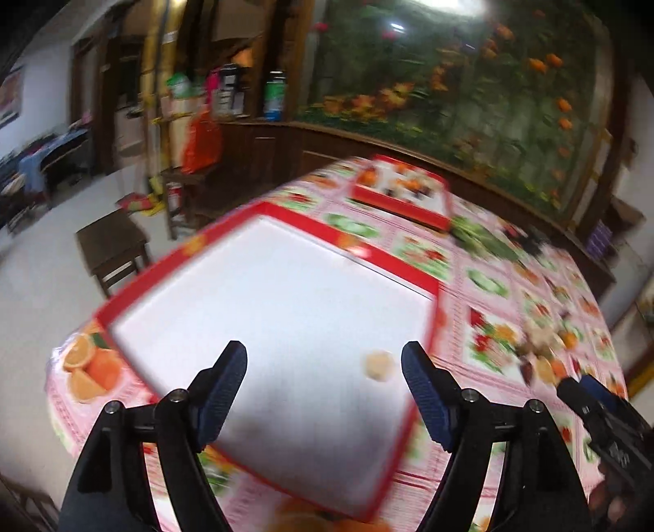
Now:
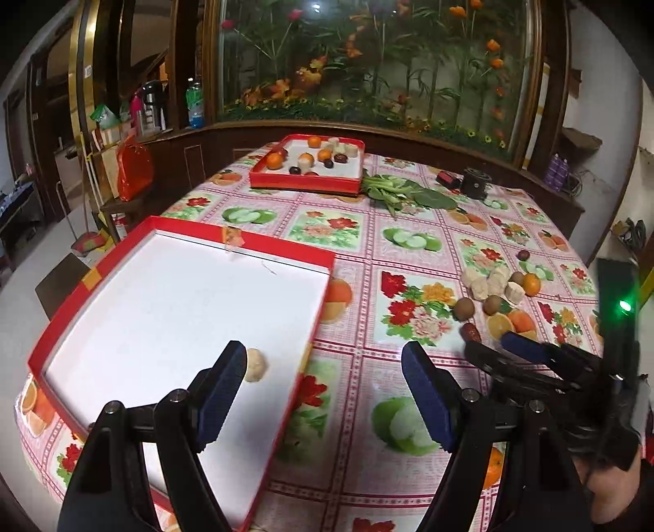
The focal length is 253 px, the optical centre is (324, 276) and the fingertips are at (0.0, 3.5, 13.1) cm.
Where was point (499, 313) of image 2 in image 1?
[545, 358]
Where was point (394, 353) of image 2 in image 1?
[477, 374]
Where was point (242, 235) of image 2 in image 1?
[362, 246]
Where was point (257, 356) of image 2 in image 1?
[386, 359]
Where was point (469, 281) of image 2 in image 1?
[528, 329]
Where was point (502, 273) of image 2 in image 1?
[552, 327]
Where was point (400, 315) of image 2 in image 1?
[480, 345]
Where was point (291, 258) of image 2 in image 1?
[404, 279]
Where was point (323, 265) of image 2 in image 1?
[428, 291]
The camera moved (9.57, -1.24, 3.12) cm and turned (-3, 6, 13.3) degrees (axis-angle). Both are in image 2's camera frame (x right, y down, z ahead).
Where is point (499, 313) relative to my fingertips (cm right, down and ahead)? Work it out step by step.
In image 1: (545, 358)
Lens distortion: too large to triangulate
Depth ≈ 24.7 cm
Right of the camera ≈ 21.0 cm
Down from the camera ≈ 4.3 cm
Offset = (right, down, depth) − fingertips = (21.0, 4.3, 24.7) − (0.0, 3.5, 13.1) = (21.0, 0.8, 11.6) cm
Would the fingertips close on that exact spot? no
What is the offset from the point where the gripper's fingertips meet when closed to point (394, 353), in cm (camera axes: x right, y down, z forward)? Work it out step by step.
In image 1: (477, 374)
Lens distortion: too large to triangulate
Depth ≈ 20.8 cm
Right of the camera ≈ 6.2 cm
Down from the camera ≈ 6.7 cm
Offset = (right, down, depth) − fingertips = (6.2, 6.7, 20.8) − (0.0, 3.5, 13.1) = (6.2, 3.2, 7.7) cm
Would the fingertips close on that exact spot? no
